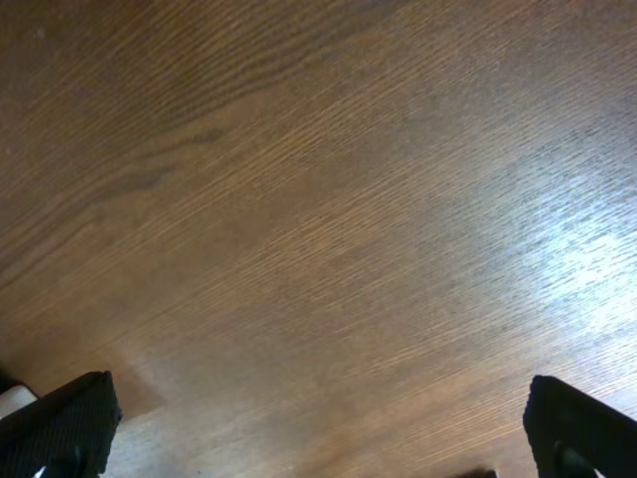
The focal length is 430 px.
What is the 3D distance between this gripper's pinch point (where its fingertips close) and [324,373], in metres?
0.221

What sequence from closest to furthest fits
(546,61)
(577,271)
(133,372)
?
(546,61) → (577,271) → (133,372)

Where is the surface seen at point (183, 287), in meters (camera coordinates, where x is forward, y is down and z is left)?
(0.286, 0.032, 0.089)

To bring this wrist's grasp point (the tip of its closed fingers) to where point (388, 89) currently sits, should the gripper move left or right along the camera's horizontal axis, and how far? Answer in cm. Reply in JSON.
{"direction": "right", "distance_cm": 3.7}

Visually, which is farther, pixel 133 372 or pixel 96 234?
pixel 133 372

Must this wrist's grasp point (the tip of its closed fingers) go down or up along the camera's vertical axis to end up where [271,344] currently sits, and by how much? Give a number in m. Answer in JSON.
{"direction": "down", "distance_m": 0.039}

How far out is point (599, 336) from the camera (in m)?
0.279

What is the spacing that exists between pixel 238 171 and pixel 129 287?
11.4cm

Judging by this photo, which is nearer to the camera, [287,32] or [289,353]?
[287,32]

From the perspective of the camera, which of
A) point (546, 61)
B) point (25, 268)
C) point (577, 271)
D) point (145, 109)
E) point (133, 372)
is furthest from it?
point (133, 372)

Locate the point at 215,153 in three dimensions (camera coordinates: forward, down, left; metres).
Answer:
(0.247, -0.049, 0.059)

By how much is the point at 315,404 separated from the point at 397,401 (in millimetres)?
60

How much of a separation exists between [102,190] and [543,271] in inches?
10.79

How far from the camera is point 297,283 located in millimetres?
278

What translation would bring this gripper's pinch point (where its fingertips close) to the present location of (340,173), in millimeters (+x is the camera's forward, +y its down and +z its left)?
(152, -72, -13)

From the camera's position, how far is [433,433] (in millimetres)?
322

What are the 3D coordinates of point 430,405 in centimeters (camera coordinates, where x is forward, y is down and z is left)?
(31.2, 12.1, -8.1)

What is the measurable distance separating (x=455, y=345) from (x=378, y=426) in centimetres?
9.1

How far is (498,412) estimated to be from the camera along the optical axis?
0.310 metres

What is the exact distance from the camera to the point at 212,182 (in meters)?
0.255

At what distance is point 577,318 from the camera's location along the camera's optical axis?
274mm

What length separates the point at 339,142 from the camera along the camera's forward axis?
9.44 inches

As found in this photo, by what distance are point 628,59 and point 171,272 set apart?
283mm

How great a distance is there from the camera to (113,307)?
0.972ft

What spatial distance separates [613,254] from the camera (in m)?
0.255

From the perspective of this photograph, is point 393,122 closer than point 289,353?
Yes

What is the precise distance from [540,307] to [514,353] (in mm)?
38
